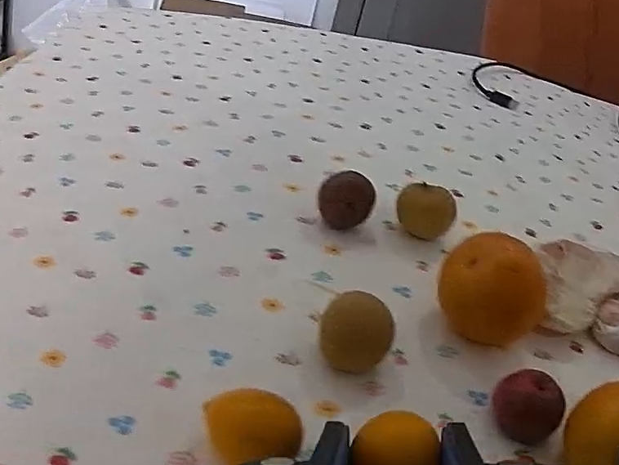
Prompt: Does the red fruit at (529,405) fit in 1 centimetre of space side to side? Answer yes or no.
Response: no

